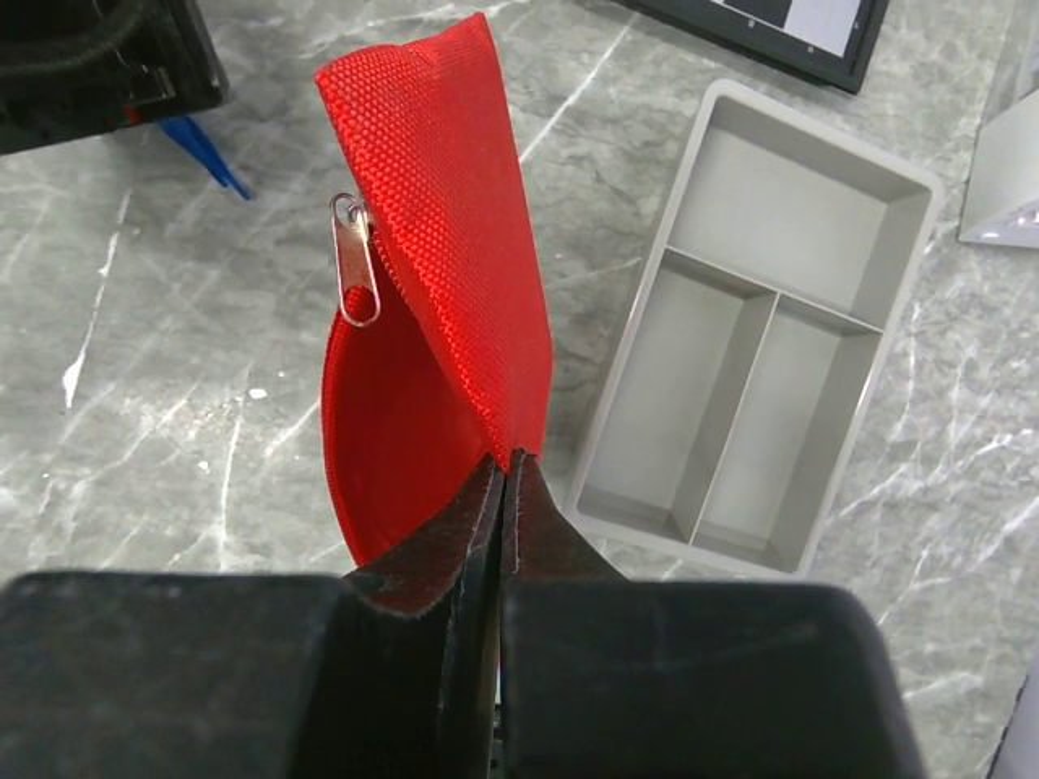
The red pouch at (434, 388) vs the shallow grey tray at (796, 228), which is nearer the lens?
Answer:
It looks like the red pouch is nearer.
